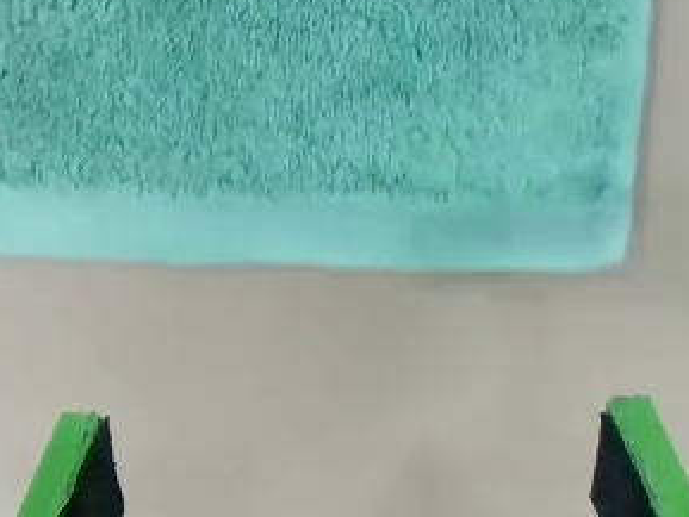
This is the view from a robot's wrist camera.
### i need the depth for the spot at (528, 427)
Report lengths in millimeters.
Its depth is about 233mm.

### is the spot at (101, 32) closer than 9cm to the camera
no

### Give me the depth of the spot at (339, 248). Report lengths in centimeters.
21.4cm from the camera.

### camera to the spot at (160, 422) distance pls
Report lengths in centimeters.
About 24.0cm from the camera.

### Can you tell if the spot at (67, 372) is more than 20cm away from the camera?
yes

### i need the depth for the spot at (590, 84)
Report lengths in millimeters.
Estimated at 192mm.

